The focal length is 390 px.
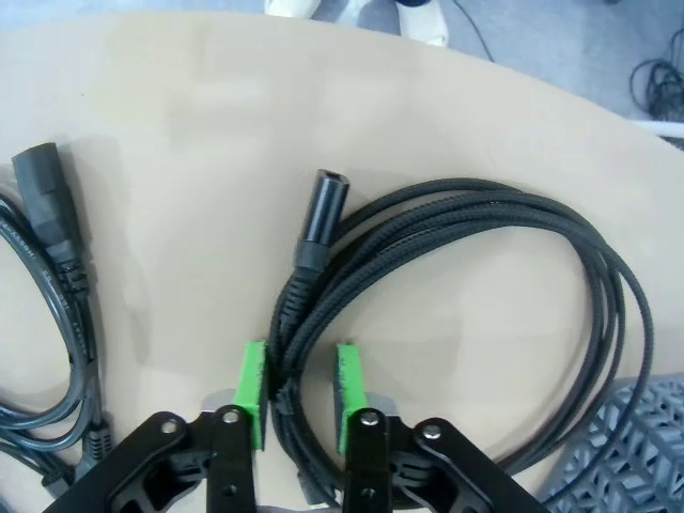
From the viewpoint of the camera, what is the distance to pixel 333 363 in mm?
154

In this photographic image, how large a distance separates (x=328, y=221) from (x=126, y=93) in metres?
0.088

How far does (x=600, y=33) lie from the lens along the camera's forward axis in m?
0.845

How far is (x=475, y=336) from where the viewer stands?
0.510ft

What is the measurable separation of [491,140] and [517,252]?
0.151ft

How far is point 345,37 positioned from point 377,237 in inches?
2.77

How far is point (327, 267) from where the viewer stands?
0.449 feet

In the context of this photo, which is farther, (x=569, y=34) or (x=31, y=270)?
(x=569, y=34)

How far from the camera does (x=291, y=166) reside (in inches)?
5.07

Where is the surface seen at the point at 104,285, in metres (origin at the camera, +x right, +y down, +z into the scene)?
(-0.096, 0.008, 0.136)

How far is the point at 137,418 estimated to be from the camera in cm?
15.7

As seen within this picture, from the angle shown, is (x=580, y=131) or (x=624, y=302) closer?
(x=580, y=131)

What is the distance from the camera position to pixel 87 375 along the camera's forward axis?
0.429 feet

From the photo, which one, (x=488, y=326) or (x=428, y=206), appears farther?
(x=488, y=326)

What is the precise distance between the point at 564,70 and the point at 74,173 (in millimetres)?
1181

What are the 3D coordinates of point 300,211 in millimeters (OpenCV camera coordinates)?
(-14, -19, 134)

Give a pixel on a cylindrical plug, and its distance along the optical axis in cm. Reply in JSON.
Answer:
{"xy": [320, 219], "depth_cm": 12.3}

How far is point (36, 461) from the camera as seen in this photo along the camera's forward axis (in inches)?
6.07
